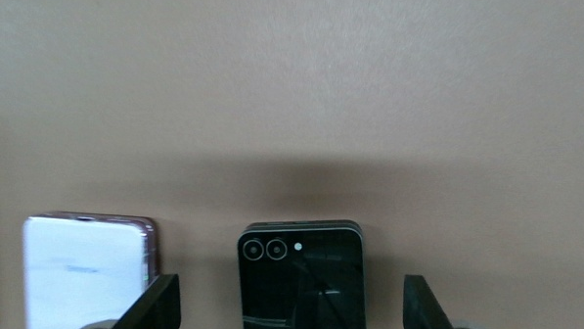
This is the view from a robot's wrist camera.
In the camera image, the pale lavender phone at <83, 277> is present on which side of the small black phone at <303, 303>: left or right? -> Left
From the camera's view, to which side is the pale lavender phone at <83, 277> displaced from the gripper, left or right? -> Left
